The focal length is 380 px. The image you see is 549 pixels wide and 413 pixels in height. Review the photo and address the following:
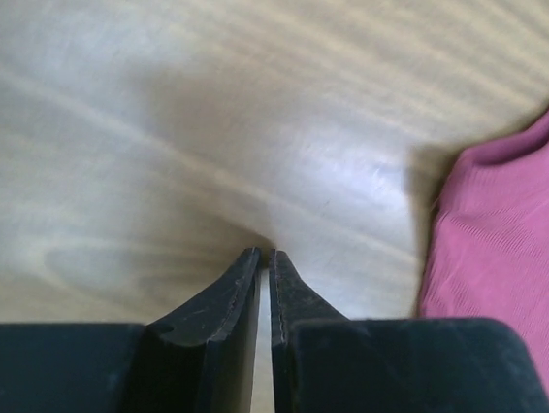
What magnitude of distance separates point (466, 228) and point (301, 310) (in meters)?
0.114

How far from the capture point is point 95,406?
29 millimetres

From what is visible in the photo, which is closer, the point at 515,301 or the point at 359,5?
the point at 359,5

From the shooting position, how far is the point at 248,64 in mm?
133

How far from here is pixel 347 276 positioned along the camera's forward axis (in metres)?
0.162

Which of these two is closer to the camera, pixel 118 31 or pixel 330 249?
pixel 118 31

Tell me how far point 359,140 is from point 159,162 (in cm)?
7.5

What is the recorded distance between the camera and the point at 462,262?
0.171 metres

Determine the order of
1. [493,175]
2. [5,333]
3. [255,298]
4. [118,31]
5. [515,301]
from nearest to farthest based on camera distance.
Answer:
[5,333]
[255,298]
[118,31]
[493,175]
[515,301]

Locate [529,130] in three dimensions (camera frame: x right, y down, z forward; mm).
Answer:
(108, -32, 158)

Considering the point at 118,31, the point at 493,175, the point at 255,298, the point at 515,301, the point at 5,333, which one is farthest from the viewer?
the point at 515,301

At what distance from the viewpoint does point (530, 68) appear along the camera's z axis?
0.153 metres

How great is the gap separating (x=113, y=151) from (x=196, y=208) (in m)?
0.035

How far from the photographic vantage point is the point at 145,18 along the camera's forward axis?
0.406ft

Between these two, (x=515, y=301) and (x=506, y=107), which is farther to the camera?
(x=515, y=301)

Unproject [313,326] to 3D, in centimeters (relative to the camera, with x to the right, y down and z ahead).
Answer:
(0.4, 1.1, 3.4)

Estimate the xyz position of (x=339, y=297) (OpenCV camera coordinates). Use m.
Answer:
(0.029, 0.040, 0.164)

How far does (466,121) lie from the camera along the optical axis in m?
0.154

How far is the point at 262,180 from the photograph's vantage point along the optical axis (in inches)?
5.69

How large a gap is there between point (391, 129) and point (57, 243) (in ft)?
0.433

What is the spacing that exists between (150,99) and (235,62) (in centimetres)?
3.2

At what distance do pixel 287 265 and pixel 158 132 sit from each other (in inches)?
2.53

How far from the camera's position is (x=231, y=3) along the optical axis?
0.127 metres
